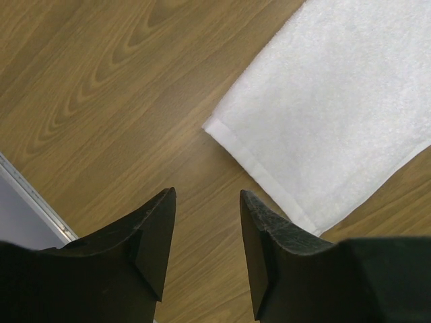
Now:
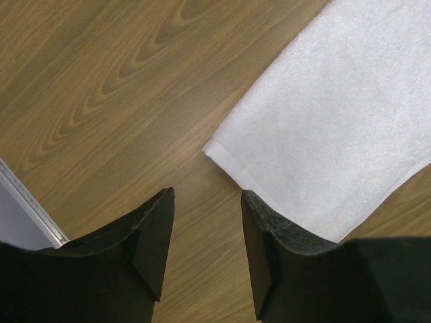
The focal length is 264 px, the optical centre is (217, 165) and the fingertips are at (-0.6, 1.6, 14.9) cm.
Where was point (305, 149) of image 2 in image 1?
[308, 126]
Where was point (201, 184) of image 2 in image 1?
[199, 170]
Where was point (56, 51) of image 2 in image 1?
[47, 38]
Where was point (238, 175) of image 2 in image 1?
[239, 153]
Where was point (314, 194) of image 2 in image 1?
[316, 172]
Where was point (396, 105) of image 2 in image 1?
[403, 80]
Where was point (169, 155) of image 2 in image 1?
[166, 141]
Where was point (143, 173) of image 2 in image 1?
[141, 161]
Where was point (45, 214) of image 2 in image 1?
[47, 206]
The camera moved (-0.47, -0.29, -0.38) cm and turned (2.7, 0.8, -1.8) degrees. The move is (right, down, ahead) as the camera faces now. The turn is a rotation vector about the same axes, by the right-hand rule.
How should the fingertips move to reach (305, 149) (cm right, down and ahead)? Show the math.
In image 1: (308, 126)
Lens distortion: small
Without the rotation = (308, 126) rotated by (-2.7, -0.8, 1.8) degrees = (304, 142)
Disparity in y = 142 - 149 = -7 px, too small to triangulate
Depth by eye: about 26.4 cm
Right of the camera = (x - centre x) * depth / focal length = (305 - 217) * 26.4 / 264 = 8.8 cm
Down from the camera = (y - centre y) * depth / focal length = (149 - 165) * 26.4 / 264 = -1.6 cm
From the fingertips = (right, down, depth) - fingertips = (8.8, -1.6, 26.4) - (-0.6, 1.6, 14.9) = (9.4, -3.2, 11.5) cm
Between the fingers? no
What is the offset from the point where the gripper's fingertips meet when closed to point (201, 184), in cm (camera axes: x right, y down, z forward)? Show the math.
In image 1: (199, 170)
Lens distortion: small
Without the rotation = (199, 170) rotated by (-2.7, -0.8, 1.8) degrees = (195, 182)
Disparity in x = 195 - 201 = -6 px, too small to triangulate
Depth by eye: about 28.1 cm
Right of the camera = (x - centre x) * depth / focal length = (201 - 217) * 28.1 / 264 = -1.7 cm
Down from the camera = (y - centre y) * depth / focal length = (184 - 165) * 28.1 / 264 = 2.0 cm
From the fingertips = (right, down, depth) - fingertips = (-1.7, 2.0, 28.1) - (-0.6, 1.6, 14.9) = (-1.1, 0.4, 13.2) cm
Between the fingers? no
